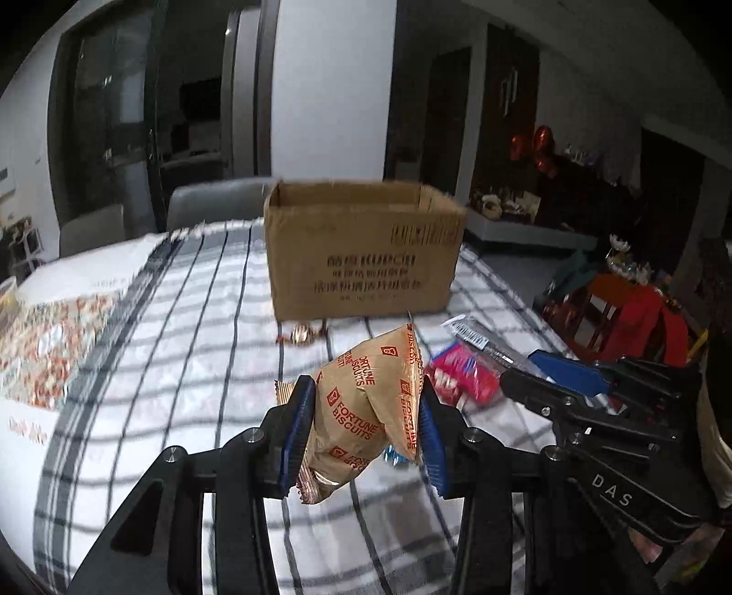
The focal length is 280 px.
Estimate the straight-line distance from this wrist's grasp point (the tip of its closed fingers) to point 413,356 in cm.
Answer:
3.1

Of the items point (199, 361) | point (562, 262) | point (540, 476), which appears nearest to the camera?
point (540, 476)

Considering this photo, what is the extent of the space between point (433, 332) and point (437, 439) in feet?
0.960

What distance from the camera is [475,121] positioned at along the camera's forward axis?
1996mm

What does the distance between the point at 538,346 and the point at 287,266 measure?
0.349 meters

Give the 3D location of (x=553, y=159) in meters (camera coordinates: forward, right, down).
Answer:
(2.032, 1.913, -1.528)

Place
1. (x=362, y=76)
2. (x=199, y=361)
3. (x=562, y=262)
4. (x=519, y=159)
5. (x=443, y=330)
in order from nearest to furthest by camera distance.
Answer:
1. (x=199, y=361)
2. (x=443, y=330)
3. (x=362, y=76)
4. (x=519, y=159)
5. (x=562, y=262)

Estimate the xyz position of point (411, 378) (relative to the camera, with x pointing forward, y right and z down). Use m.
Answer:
(0.108, 0.020, 0.026)

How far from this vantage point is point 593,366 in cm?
12.2

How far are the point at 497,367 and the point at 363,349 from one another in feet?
0.285

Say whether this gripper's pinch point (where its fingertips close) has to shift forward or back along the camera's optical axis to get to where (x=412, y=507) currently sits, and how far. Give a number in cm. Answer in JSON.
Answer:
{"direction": "forward", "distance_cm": 5.0}

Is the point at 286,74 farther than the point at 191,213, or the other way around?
the point at 286,74

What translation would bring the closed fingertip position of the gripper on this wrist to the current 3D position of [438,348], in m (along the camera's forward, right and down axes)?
(0.205, 0.093, 0.010)

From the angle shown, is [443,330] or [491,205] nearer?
[443,330]

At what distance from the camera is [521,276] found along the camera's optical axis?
6.900ft

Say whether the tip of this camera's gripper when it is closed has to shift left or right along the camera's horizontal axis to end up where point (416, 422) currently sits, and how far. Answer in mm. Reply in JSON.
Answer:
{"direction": "right", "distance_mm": 20}

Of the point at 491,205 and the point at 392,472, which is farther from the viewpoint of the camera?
the point at 491,205

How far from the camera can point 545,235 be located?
7.536ft

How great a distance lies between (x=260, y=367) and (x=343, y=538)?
196mm

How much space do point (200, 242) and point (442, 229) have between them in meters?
0.542

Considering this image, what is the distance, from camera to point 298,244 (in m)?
0.287

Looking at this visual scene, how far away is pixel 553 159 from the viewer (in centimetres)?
203.2

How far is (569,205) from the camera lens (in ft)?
7.692

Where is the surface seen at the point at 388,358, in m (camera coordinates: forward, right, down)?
(0.115, 0.011, 0.019)

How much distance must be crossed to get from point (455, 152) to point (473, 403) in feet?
9.567

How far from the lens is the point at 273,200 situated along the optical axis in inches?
12.89

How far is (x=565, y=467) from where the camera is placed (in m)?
0.055
